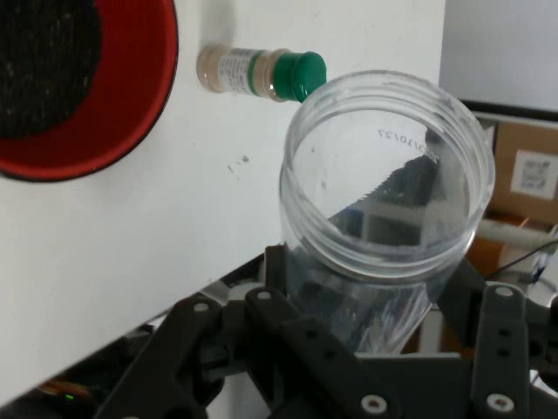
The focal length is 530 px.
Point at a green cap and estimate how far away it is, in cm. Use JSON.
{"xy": [299, 73], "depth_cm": 35.9}
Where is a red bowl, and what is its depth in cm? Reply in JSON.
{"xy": [123, 105], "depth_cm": 32.9}
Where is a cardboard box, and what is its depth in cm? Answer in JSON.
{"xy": [526, 189], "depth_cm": 124.2}
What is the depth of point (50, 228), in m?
0.36
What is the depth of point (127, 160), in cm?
39.1
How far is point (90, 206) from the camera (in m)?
0.38
